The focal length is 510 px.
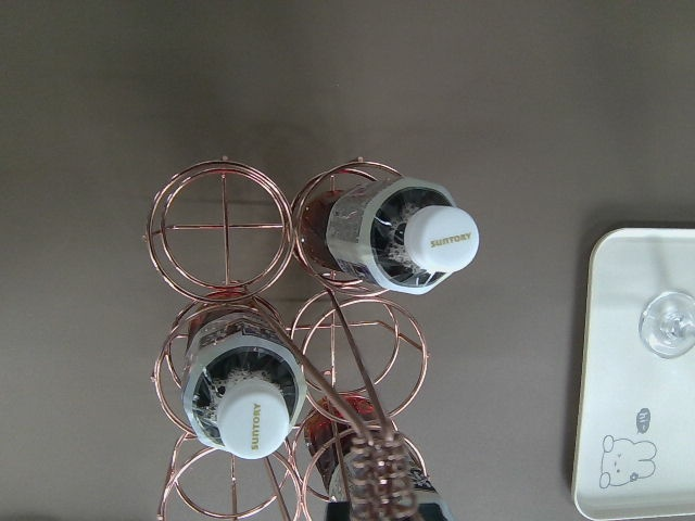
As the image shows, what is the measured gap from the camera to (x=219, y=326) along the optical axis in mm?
321

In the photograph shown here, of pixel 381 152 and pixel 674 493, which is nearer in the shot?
pixel 381 152

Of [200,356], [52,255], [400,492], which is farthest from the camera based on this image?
[52,255]

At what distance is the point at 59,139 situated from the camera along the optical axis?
424mm

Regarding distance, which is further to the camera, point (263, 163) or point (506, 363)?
point (506, 363)

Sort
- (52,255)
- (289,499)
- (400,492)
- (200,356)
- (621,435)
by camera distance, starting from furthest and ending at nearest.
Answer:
(621,435)
(289,499)
(52,255)
(200,356)
(400,492)

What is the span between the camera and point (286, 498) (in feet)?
1.608

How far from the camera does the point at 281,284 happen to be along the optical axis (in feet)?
1.517

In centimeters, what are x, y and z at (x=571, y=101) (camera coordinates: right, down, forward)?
(21.1, -15.3, 47.7)

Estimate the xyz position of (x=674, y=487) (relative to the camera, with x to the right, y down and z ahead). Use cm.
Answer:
(35.3, 24.3, 54.2)

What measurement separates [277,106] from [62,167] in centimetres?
18.9

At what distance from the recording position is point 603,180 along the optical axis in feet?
1.608

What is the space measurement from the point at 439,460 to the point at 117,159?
0.413 metres

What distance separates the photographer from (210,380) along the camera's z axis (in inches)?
10.53

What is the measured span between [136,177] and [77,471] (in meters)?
0.273

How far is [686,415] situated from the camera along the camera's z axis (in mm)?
533

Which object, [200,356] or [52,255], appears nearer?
[200,356]

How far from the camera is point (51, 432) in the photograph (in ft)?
1.484

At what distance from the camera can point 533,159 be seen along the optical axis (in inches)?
18.86

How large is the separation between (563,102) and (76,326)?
1.604ft

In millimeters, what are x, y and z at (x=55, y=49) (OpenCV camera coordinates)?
(-242, -177, 416)

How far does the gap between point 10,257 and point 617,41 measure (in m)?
0.583

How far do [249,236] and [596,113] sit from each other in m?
0.348
